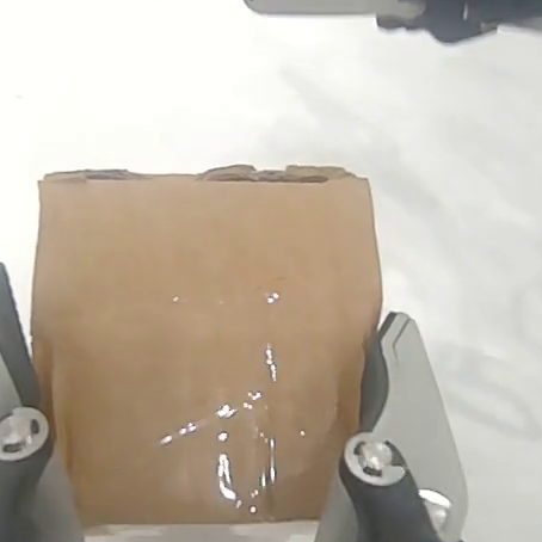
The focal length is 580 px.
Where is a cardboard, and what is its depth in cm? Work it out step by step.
Location: (205, 316)
Edge pixels: (202, 175), (211, 521)
Apparent size = sqrt((211 - 202)^2 + (521 - 175)^2) = 346 px
Real size: about 7.7 cm
Distance = focal length * real size / apparent size = 580 * 7.7 / 346 = 12.9 cm
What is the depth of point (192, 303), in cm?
12.4
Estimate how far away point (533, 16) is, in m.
0.157
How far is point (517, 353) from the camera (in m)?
0.267
